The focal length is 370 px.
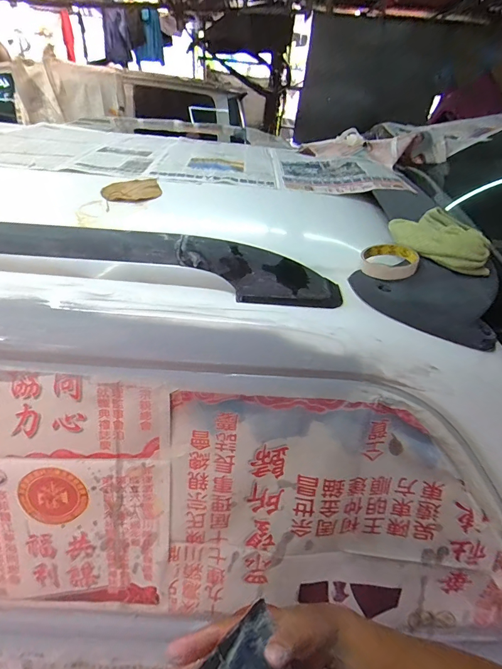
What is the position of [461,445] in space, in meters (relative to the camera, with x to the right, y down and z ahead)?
(0.296, 0.156, 0.522)

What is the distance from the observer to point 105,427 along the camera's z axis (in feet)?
1.69

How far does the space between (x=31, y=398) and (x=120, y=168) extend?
1.959 ft

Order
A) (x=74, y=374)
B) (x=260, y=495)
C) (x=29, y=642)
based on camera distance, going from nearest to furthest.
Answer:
(x=74, y=374)
(x=260, y=495)
(x=29, y=642)

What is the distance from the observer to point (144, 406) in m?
0.51

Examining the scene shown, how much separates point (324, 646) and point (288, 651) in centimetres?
8.1

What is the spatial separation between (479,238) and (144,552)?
69.2cm

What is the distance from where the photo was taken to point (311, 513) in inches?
21.70

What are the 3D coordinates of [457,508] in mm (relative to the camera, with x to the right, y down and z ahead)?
(305, 257, 549)

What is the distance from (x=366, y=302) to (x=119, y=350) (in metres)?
0.35

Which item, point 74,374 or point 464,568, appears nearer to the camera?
point 74,374

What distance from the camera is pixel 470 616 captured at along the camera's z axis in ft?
2.01

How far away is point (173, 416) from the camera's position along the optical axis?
1.698ft

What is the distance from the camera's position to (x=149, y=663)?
0.63 m

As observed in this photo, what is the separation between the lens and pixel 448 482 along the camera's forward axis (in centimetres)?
53.8

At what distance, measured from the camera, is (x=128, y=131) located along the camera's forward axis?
4.423 ft

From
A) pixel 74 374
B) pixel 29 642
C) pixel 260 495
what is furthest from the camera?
pixel 29 642

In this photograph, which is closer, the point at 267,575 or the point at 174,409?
the point at 174,409

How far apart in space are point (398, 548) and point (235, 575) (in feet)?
0.85

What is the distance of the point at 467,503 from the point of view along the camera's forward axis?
0.55 metres

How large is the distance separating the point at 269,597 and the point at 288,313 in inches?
18.02

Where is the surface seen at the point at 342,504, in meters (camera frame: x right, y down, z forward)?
(0.136, 0.252, 0.550)

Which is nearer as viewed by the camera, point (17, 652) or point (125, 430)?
point (125, 430)
